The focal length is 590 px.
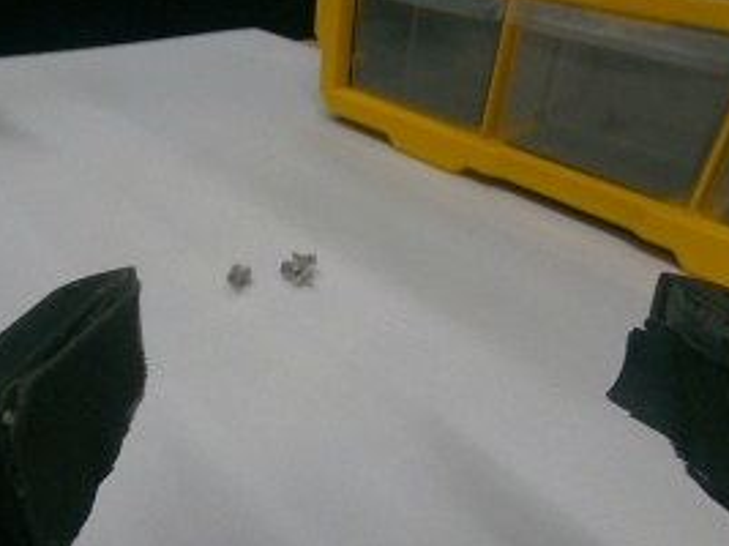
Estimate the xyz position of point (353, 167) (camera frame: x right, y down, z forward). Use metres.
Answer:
(-0.007, -0.066, 0.370)

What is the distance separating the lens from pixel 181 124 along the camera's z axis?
406mm

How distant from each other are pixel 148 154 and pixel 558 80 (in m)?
0.244

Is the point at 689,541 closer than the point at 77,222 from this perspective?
Yes

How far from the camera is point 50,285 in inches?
9.72

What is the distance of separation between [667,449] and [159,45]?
21.59 inches

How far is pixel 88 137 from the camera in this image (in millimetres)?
376

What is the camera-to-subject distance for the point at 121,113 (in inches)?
16.38

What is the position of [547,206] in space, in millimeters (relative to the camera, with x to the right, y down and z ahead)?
(105, -39, 347)

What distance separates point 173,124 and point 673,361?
0.382 meters

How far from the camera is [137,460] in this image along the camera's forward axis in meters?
0.180

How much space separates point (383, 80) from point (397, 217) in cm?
13.1

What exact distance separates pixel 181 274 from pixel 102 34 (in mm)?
420

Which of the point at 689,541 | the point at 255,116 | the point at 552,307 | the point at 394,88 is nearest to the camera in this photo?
the point at 689,541

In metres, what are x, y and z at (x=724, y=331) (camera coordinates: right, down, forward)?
(0.045, 0.007, 0.078)

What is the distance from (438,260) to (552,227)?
0.253 feet

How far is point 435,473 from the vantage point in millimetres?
186

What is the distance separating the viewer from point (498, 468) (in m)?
0.190

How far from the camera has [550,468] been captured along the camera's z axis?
19.2cm

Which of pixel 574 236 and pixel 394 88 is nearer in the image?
pixel 574 236

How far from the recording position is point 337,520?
0.170 metres

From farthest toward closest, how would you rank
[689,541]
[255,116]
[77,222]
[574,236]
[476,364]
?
[255,116]
[574,236]
[77,222]
[476,364]
[689,541]

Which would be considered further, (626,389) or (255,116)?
(255,116)
